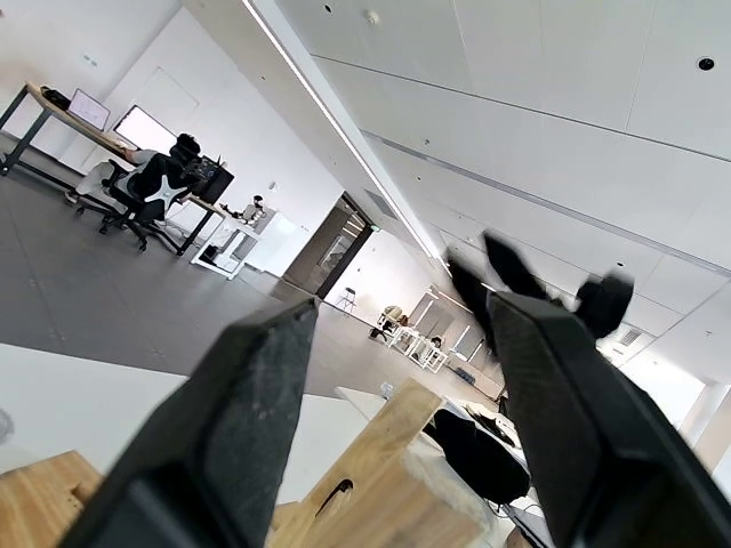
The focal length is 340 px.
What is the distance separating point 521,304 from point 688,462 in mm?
42

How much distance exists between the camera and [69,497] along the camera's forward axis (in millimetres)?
264

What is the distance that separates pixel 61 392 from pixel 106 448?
86 millimetres

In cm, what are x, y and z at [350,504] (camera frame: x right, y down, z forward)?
(-2.8, 16.6, 27.0)

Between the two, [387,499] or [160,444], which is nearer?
[160,444]

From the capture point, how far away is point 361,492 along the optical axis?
0.271 m

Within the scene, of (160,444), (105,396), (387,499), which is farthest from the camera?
(105,396)

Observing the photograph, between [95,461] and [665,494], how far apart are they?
0.432 m

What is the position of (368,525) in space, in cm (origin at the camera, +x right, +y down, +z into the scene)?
(-1.4, 17.7, 26.2)

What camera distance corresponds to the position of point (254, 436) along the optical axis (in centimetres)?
6.5

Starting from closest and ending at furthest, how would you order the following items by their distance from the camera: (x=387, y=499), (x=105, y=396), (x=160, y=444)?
(x=160, y=444)
(x=387, y=499)
(x=105, y=396)

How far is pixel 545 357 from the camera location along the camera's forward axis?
2.61 inches

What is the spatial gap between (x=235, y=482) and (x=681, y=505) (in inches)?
2.60

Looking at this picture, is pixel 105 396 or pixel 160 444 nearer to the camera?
pixel 160 444

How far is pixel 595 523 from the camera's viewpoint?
0.053 m

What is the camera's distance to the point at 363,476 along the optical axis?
0.930ft

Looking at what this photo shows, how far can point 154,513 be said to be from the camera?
0.161 feet

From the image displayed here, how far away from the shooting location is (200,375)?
0.062 m

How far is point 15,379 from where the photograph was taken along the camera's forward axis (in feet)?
1.117

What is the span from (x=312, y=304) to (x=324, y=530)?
0.836 feet

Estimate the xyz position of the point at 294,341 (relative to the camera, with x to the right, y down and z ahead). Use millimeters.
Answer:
(-22, 12, 82)

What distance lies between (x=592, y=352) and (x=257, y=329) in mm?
64
